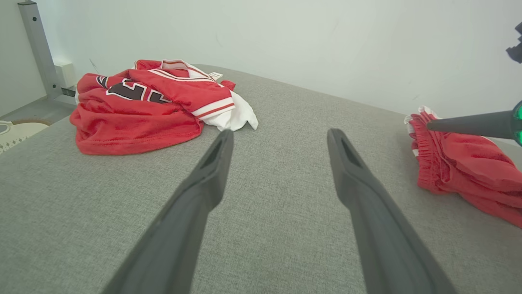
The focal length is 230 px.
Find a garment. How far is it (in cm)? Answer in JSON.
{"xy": [145, 108], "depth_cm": 28.3}
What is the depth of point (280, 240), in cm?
21.1
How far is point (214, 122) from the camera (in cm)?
30.3
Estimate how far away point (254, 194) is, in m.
0.243
